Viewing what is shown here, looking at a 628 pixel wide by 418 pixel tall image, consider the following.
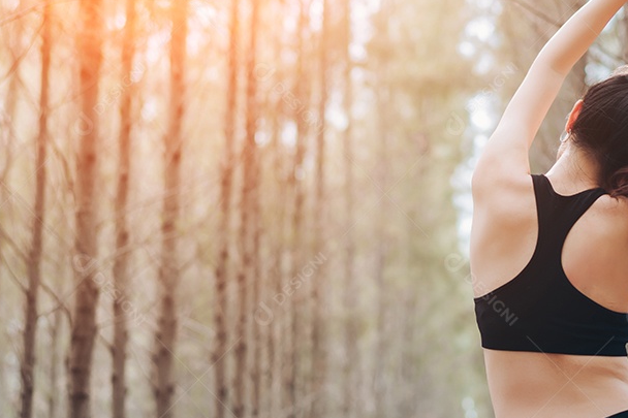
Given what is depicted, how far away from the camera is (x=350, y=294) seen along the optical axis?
12.4 metres

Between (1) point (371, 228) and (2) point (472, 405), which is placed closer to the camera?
(1) point (371, 228)

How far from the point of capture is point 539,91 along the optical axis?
1.79 meters

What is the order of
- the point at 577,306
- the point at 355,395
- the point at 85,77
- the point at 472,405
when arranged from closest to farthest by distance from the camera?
the point at 577,306 < the point at 85,77 < the point at 355,395 < the point at 472,405

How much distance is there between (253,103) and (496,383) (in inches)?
267

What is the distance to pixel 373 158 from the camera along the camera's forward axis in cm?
1591

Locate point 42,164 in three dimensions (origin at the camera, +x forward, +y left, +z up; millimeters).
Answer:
(5005, 1449, 240)

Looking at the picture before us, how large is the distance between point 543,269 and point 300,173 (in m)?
8.24

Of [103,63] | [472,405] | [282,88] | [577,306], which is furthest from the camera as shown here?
[472,405]

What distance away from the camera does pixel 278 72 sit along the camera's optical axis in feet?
33.4

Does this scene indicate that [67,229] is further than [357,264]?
No

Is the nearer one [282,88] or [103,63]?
[103,63]

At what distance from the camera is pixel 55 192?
6.94 m

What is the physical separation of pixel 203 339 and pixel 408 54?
5.79 metres

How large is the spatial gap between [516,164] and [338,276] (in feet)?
47.7

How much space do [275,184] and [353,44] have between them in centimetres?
306

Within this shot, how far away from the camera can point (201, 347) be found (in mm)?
13271

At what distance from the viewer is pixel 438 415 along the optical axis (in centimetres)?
2347

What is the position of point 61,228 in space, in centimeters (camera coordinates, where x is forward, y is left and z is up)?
(763, 206, -16)

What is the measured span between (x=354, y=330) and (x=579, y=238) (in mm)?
11466

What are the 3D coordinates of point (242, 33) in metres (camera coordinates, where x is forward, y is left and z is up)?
(9.13, 0.71, 1.75)

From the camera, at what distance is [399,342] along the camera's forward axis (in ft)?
59.7

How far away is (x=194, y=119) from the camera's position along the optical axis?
11.9 m
